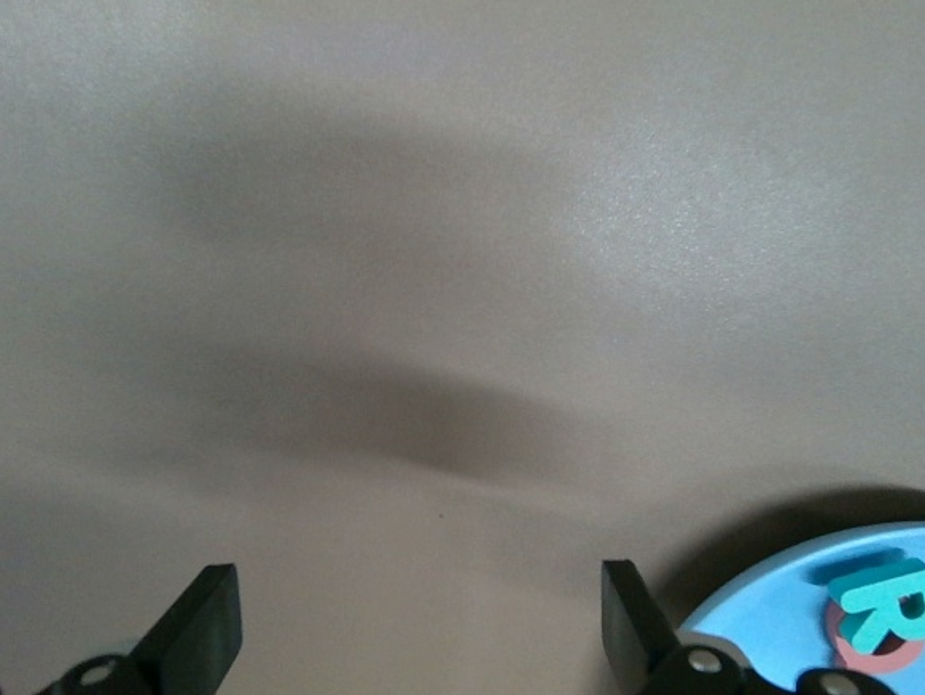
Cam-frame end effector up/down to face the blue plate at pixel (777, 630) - Down
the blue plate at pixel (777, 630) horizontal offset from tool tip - Right by 13 cm
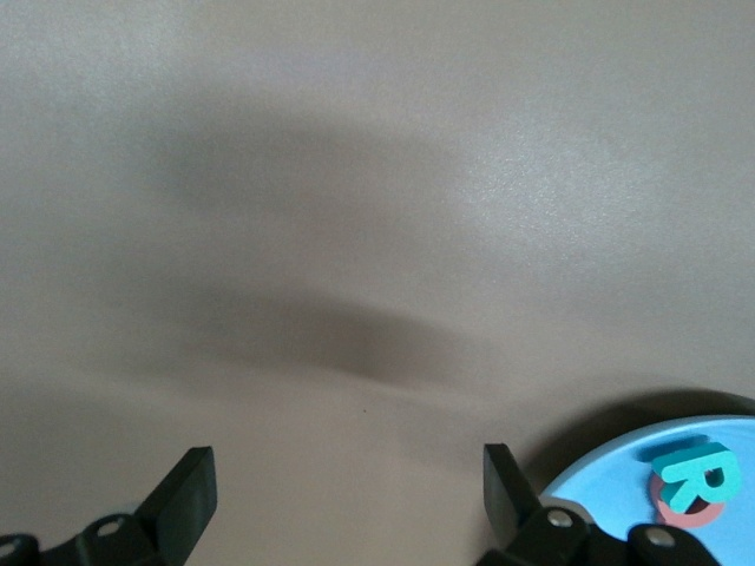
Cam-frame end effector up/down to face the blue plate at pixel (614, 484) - Down
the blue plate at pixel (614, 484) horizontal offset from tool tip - Right by 12 cm
